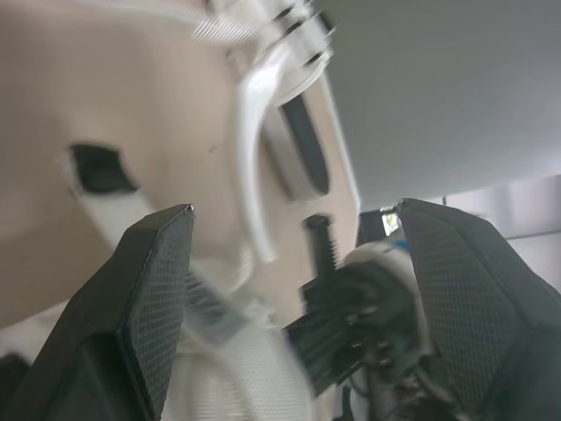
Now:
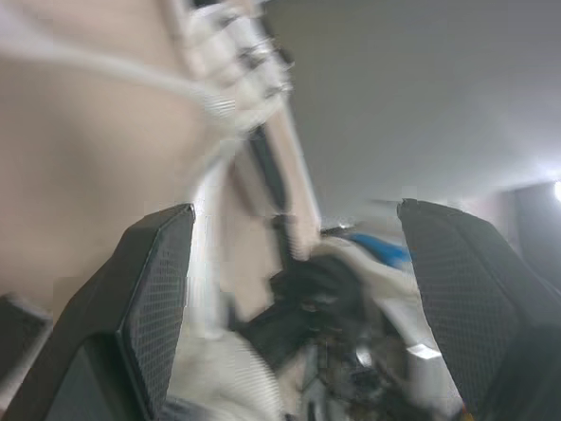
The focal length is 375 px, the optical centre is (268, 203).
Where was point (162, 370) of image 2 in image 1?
on the gripper
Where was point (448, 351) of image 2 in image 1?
on the gripper
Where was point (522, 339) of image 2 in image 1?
on the gripper
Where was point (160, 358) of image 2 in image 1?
on the gripper
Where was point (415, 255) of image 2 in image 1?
on the gripper
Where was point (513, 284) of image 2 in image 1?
on the gripper
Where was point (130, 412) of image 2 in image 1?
on the gripper
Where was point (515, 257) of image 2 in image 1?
on the gripper
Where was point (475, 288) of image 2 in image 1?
on the gripper
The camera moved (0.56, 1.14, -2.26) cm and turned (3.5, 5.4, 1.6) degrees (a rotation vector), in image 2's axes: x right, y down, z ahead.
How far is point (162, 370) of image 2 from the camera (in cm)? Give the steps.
Same point in image 1: it moves with the camera, so can't triangulate
Estimated depth ≈ 7.3 cm
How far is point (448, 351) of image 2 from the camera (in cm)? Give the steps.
Same point in image 1: it moves with the camera, so can't triangulate
Estimated depth ≈ 7.9 cm
